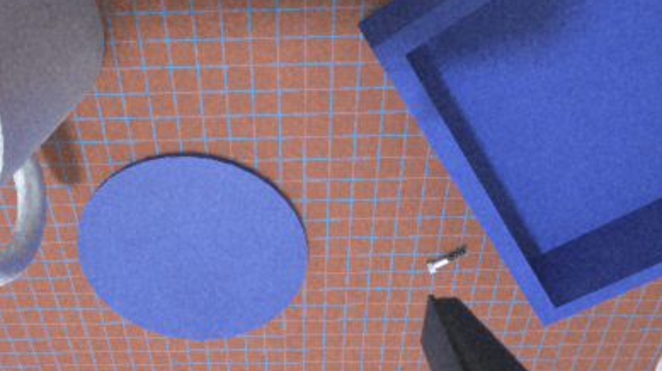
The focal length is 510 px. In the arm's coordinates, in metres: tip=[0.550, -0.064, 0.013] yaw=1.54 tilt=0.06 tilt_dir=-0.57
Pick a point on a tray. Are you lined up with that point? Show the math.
Tray: at (598, 63)
Where the gripper would land: (215, 105)
Offset right in the picture ≈ 0.140 m
Offset up in the picture ≈ 0.019 m
Picture right, in the arm's axes = (cos(yaw), sin(yaw)) = (cos(1.54), sin(1.54)) = (0.031, 1.000)
Picture up, in the arm's axes = (-sin(yaw), cos(yaw)) = (-1.000, 0.031)
Move = offset right × picture right + offset up × picture up = 0.140 × (0.031, 1.000) + 0.019 × (-1.000, 0.031) = (-0.015, 0.141) m
Target = tip + move = (0.550, -0.064) + (-0.015, 0.141) = (0.535, 0.077) m
Distance to move = √((-0.015)² + 0.141²) = 0.142 m
Lined up (within 0.02 m)? 0.142 ≥ 0.02, so no
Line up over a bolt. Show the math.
Bolt: at (445, 261)
Where the gripper would land: (215, 105)
Offset right in the picture ≈ 0.100 m
Offset up in the picture ≈ -0.072 m
Picture right, in the arm's axes = (cos(yaw), sin(yaw)) = (cos(1.54), sin(1.54)) = (0.031, 1.000)
Picture up, in the arm's axes = (-sin(yaw), cos(yaw)) = (-1.000, 0.031)
Move = offset right × picture right + offset up × picture up = 0.100 × (0.031, 1.000) + (-0.072) × (-1.000, 0.031) = (0.075, 0.098) m
Target = tip + move = (0.550, -0.064) + (0.075, 0.098) = (0.625, 0.034) m
Distance to move = √(0.075² + 0.098²) = 0.123 m
Already lined up (within 0.02 m)? 0.123 ≥ 0.02, so no
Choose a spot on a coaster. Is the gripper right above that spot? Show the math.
Coaster: at (193, 245)
Where the gripper would land: (215, 105)
Offset right in the picture ≈ -0.012 m
Offset up in the picture ≈ -0.065 m
Picture right, in the arm's axes = (cos(yaw), sin(yaw)) = (cos(1.54), sin(1.54)) = (0.031, 1.000)
Picture up, in the arm's axes = (-sin(yaw), cos(yaw)) = (-1.000, 0.031)
Move = offset right × picture right + offset up × picture up = -0.012 × (0.031, 1.000) + (-0.065) × (-1.000, 0.031) = (0.065, -0.014) m
Target = tip + move = (0.550, -0.064) + (0.065, -0.014) = (0.615, -0.078) m
Distance to move = √(0.065² + (-0.014)²) = 0.066 m
Lined up (within 0.02 m)? 0.066 ≥ 0.02, so no
